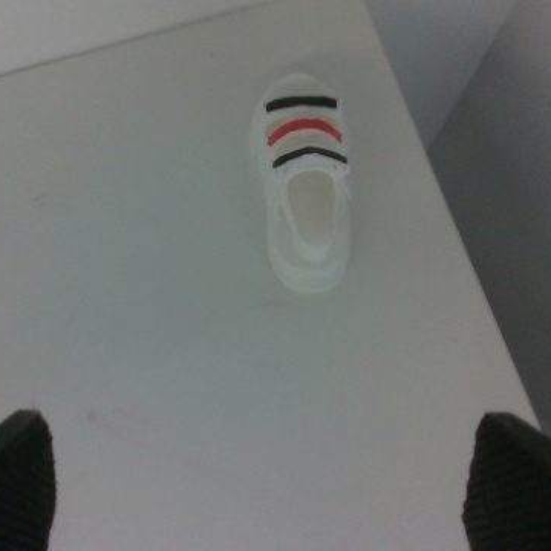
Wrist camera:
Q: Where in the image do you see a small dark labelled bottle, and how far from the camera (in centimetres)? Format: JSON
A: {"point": null, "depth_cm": null}
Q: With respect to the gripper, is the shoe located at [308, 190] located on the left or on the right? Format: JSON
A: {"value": "right"}
